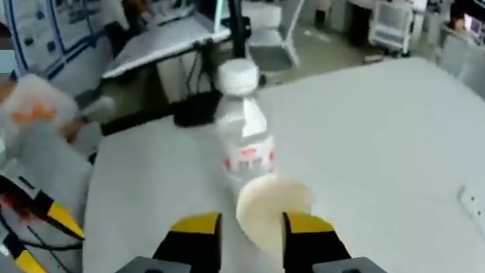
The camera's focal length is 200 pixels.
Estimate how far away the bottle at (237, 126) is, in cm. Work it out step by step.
True size ≈ 4.5 cm
Edges: (218, 130), (267, 121)
Size in pixels = sqrt((267 - 218)^2 + (130 - 121)^2) = 50 px
Distance = focal length * true size / size in pixels = 200 * 4.5 / 50 = 18.0 cm
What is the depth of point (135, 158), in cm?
32.6
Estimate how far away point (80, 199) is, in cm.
25.3
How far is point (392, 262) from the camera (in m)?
0.15
